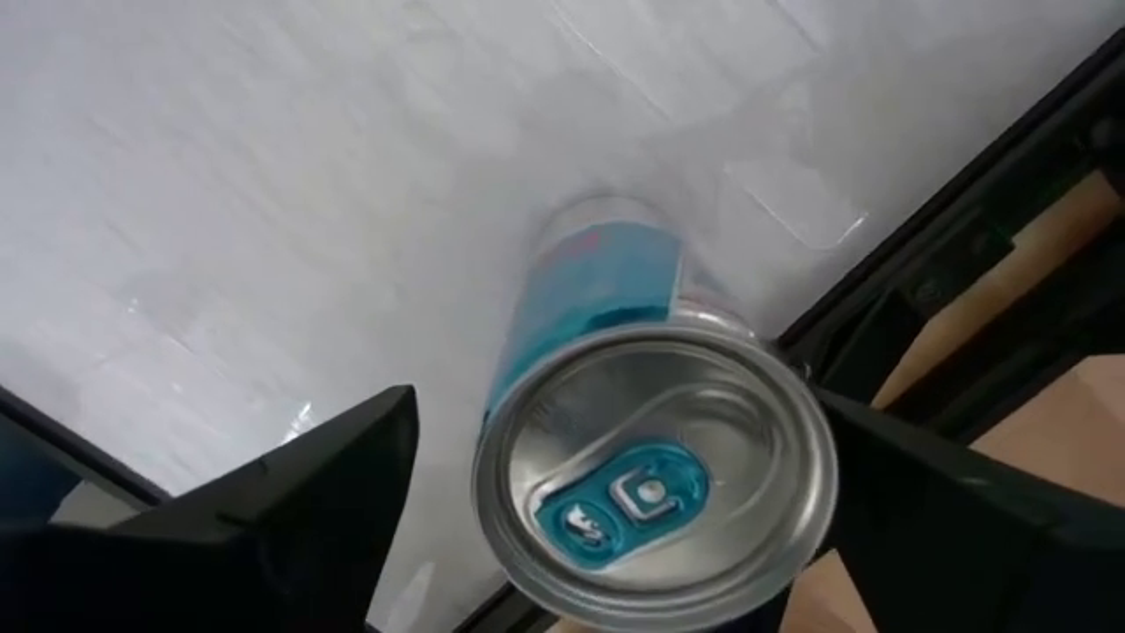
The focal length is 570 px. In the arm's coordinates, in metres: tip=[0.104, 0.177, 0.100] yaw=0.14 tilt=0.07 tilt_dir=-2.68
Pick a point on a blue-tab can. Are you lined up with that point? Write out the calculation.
Blue-tab can: pixel (654, 468)
Going straight down, the gripper lands at: (612, 414)
Offset right in the picture: about 0.006 m
Offset up in the picture: about 0.003 m
Picture right, in the arm's axes = (cos(yaw), sin(yaw)) = (cos(0.14), sin(0.14)) = (0.990, 0.140)
Picture up, in the arm's axes = (-sin(yaw), cos(yaw)) = (-0.140, 0.990)
Move = offset right * picture right + offset up * picture up = 0.006 * (0.990, 0.140) + 0.003 * (-0.140, 0.990) = (0.006, 0.004) m
Target = tip + move = (0.104, 0.177) + (0.006, 0.004) = (0.110, 0.181) m
Length of the move = sqrt(0.006^2 + 0.004^2) = 0.007 m
Lined up (within 0.02 m)? 0.007 < 0.02, so yes
